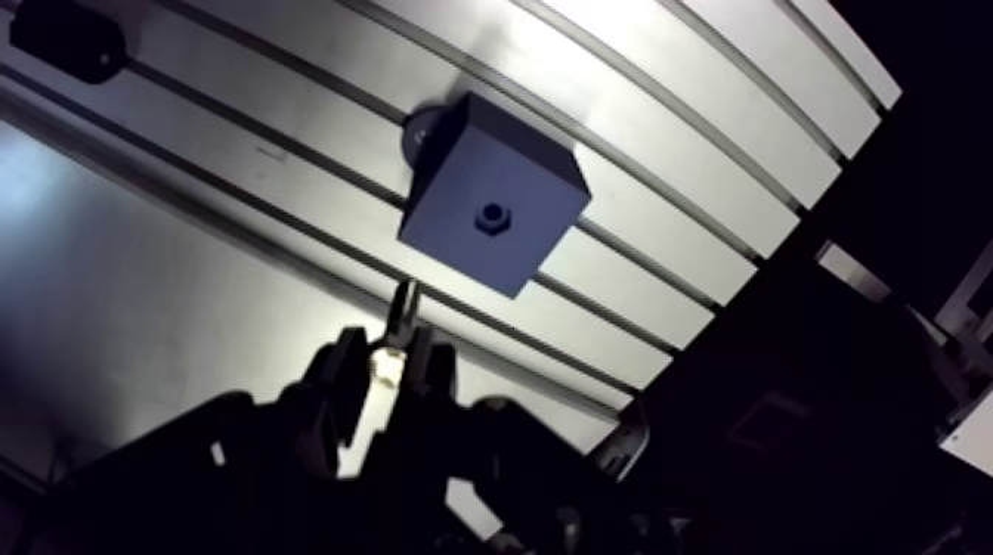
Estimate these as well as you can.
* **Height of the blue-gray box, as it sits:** 7 cm
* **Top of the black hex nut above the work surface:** 7 cm
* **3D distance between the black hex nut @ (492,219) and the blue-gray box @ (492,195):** 2 cm
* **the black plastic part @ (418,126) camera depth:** 32 cm
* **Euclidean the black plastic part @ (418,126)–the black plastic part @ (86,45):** 24 cm
